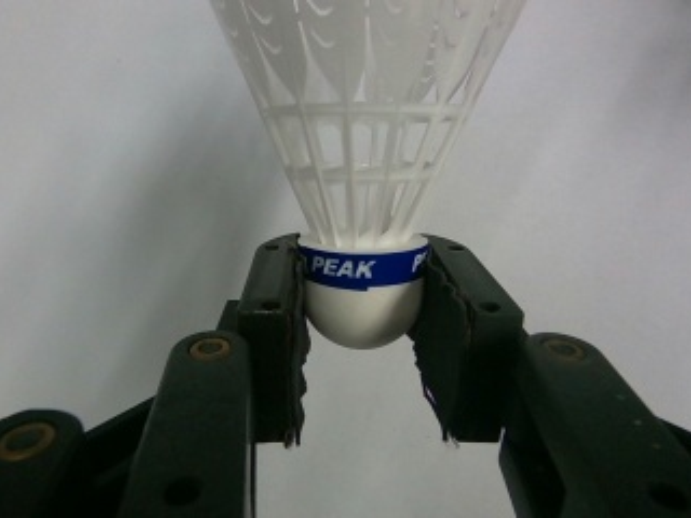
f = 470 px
### From where the camera sits, does the spot at 184,249 lie nearer than the white shuttlecock @ 361,162? Reply YES or NO.
NO

### Let me know the depth of the spot at 363,309. Report lengths in mm.
80

### What's the camera's distance to the spot at 271,219 in mm?
186

### how far away is the spot at 115,396 from the camera in this shot
Report lengths in mm.
177

### What's the distance to the spot at 39,331 from the camera position in mm?
175

